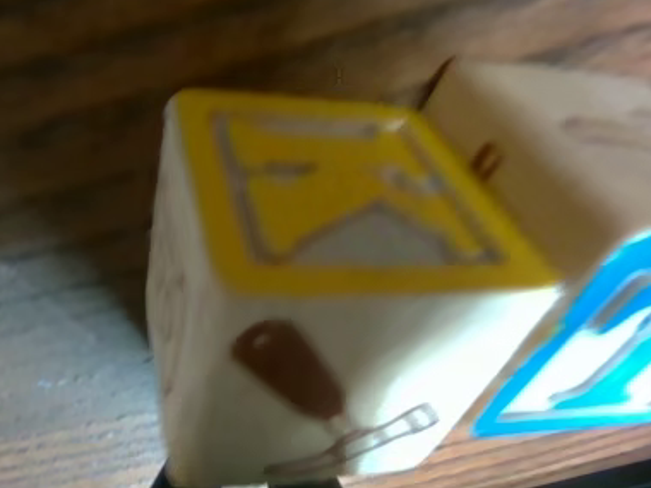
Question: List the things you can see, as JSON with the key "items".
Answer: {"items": ["block with a yellow-printed face", "block with a blue-printed face", "wooden surface"]}

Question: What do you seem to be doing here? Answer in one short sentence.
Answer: I seem to be reaching for or handling toy blocks on a wooden surface.

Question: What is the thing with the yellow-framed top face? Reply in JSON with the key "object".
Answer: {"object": "toy block"}

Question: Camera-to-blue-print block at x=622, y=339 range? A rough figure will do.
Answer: Approx. 57 mm

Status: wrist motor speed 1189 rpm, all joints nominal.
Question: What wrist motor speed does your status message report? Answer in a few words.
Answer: 1189 rpm

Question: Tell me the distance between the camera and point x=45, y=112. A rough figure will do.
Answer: Approx. 53 mm

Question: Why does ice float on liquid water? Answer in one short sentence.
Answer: Ice floats because it is less dense than liquid water.

